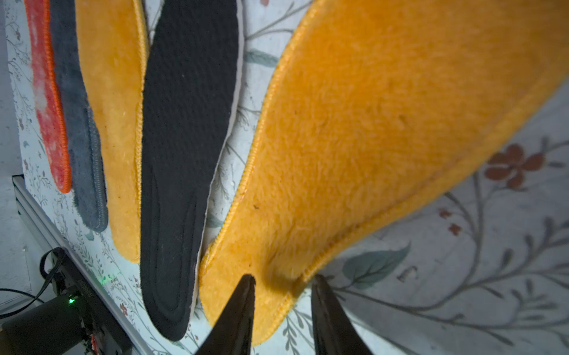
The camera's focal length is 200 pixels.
Tell me the distance from the camera to the yellow-edged beige insole @ (406,85). In meters, please. Roughly is fine. 0.07 metres
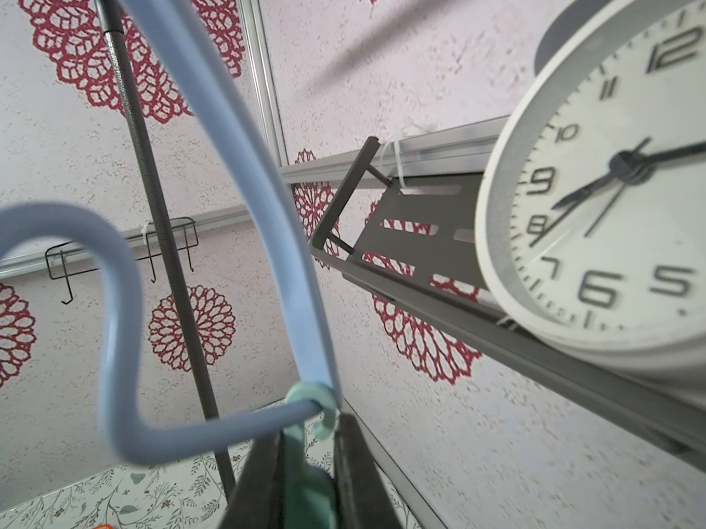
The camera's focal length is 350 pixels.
Tell me the distance from the camera to the white clock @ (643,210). In meters, please. Roughly is fine. 0.09 metres
